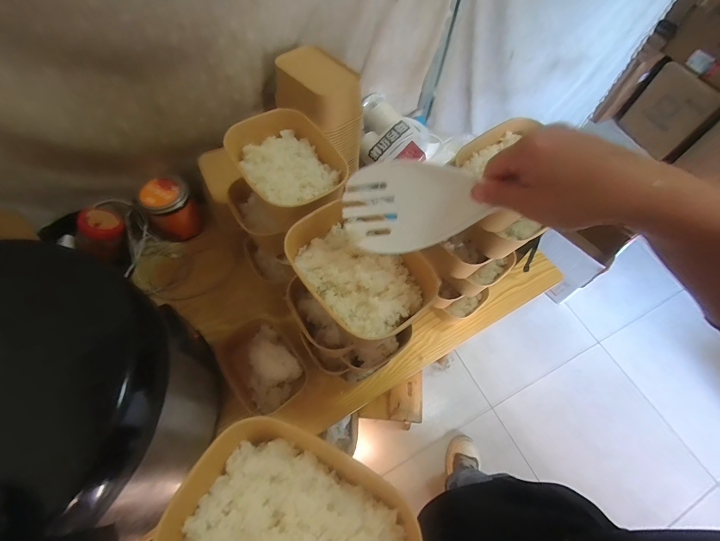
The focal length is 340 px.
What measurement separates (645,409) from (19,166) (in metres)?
2.02

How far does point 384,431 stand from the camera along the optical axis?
1.23 meters

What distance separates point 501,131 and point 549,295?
1.30 m

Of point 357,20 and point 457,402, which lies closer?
point 357,20

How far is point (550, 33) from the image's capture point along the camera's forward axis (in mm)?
1066

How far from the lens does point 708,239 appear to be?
0.23 meters

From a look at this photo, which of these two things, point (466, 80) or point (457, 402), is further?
point (457, 402)

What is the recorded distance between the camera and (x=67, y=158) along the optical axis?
0.59 meters

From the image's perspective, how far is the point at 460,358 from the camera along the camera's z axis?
1437 mm

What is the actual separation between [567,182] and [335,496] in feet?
0.99

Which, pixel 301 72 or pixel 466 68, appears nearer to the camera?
pixel 301 72

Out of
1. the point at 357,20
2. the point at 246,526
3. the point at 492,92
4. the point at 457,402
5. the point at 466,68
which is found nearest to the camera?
the point at 246,526

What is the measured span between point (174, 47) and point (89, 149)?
234 mm

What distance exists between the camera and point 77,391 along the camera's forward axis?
371 millimetres

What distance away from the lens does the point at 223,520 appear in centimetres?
24.9

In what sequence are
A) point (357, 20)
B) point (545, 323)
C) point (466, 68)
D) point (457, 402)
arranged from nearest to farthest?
point (357, 20), point (466, 68), point (457, 402), point (545, 323)

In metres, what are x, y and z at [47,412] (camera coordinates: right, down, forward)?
(-0.313, 0.142, 0.341)

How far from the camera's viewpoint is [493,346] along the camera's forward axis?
149.2 centimetres

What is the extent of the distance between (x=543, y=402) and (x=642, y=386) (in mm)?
388

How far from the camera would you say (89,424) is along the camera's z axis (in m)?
0.36

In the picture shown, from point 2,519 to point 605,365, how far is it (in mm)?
1779

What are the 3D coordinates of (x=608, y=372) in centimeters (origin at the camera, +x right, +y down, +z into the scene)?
(104.8, 42.8, 143.4)

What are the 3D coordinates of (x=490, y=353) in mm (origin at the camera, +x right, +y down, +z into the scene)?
(569, 360, 1481)
